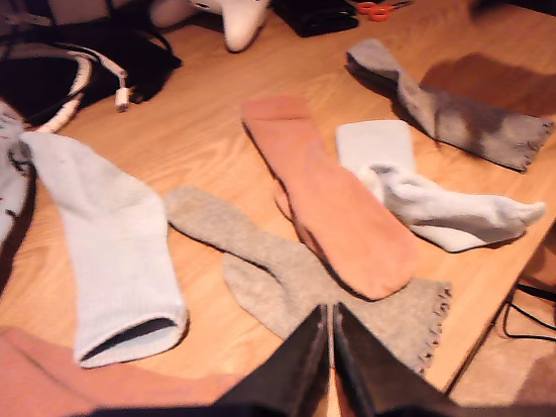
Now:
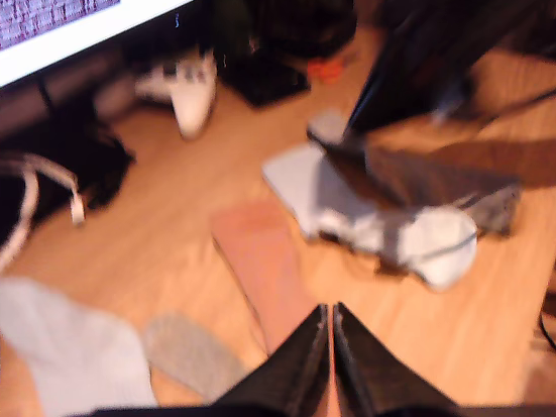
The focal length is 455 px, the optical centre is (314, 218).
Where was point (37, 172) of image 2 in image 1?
[90, 59]
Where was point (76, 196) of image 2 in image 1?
[122, 82]
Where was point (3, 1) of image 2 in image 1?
out of view
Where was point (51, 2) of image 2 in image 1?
out of view
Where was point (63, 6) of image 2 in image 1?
out of view
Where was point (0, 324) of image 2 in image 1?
[40, 169]
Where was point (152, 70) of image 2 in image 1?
out of view
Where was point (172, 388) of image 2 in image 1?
[185, 247]
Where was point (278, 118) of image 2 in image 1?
[321, 46]
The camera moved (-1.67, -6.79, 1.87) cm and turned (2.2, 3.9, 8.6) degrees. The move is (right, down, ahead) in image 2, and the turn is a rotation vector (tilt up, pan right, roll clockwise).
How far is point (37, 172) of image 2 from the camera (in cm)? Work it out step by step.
Same point in image 1: (90, 59)
Lens distortion: small
With the camera's turn undone = (90, 59) rotated by (-2.2, -3.9, -8.6) degrees = (32, 111)
Shift in y = 111 − 172 = -61 px
Pixels from centre = 111 − 218 = -107 px
Depth = (focal length × move down − pixels from centre × move ahead) ÷ shift = (455 × (-6.79) − (-107) × 1.87) ÷ (-61) = (-3089.45 − (-200.09)) ÷ (-61) = -2889.36 ÷ (-61) = 47.4 cm
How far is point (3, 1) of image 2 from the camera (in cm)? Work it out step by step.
Same point in image 1: out of view, so can't triangulate
Depth ≈ 39.1 cm
